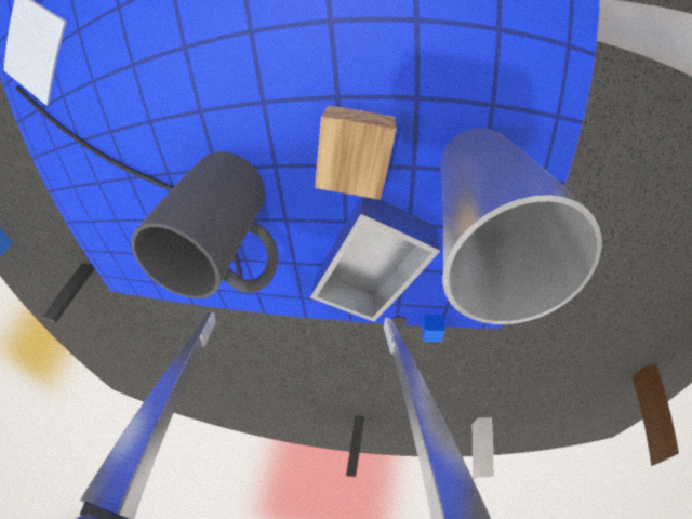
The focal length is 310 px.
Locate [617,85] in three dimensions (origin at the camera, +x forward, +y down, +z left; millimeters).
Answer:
(649, -556, -910)

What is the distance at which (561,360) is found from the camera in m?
1.725

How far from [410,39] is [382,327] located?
1553 millimetres

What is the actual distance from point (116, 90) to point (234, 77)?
0.398ft

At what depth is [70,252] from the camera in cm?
158.4

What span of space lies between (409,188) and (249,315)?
1632 millimetres

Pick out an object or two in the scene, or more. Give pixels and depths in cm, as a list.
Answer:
- block (354, 151): 20.0 cm
- tile (40, 50): 15.1 cm
- tray (374, 258): 30.0 cm
- mug (211, 224): 18.8 cm
- coin (399, 320): 36.5 cm
- cup (518, 241): 19.8 cm

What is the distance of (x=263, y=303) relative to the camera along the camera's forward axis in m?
0.378

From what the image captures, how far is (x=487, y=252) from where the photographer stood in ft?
0.667

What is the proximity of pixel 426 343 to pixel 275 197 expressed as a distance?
160.7cm

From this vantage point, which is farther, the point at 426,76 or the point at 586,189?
the point at 586,189

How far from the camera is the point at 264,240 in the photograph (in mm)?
262

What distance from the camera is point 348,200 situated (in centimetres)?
26.2

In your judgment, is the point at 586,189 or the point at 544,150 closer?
the point at 544,150

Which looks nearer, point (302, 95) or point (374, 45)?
point (374, 45)

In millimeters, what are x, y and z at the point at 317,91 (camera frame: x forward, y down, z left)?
(200, -119, 18)

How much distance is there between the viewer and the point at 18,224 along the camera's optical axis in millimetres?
1466

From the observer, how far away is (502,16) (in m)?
0.145
